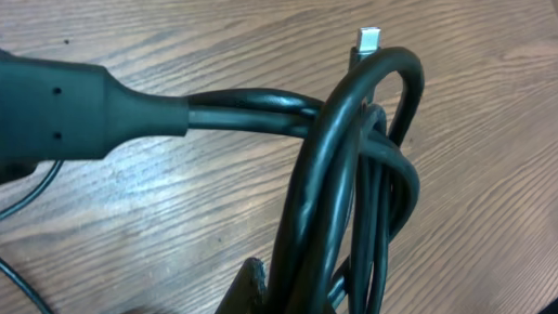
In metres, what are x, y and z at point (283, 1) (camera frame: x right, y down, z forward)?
(0.005, -0.165, 0.371)

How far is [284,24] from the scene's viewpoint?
366 mm

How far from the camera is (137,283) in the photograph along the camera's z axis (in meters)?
0.26

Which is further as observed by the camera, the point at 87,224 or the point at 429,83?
the point at 429,83

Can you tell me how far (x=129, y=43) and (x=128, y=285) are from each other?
0.19 meters

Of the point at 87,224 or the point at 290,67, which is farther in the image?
the point at 290,67

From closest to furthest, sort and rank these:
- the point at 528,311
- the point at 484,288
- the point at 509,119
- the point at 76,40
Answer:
the point at 76,40, the point at 484,288, the point at 528,311, the point at 509,119

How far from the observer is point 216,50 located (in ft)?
1.06

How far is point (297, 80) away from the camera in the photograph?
359 mm

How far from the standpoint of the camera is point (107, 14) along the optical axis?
28.4cm

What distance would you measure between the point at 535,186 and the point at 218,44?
20.06 inches

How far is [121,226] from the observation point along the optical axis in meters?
0.26

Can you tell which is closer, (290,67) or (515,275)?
(290,67)

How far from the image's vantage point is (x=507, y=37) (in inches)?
22.62

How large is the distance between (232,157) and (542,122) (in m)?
0.55

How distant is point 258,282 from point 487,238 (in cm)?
46.3

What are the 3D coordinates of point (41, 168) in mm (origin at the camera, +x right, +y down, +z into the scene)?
(-164, 8, 243)

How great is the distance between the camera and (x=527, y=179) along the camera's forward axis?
518 mm

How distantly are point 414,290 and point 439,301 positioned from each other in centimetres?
4.0

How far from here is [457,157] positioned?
453mm

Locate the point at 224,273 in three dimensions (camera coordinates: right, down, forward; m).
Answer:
(-0.044, 0.095, 0.288)

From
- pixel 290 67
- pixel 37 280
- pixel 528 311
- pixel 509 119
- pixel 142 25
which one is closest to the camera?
pixel 37 280

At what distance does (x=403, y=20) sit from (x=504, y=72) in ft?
0.72
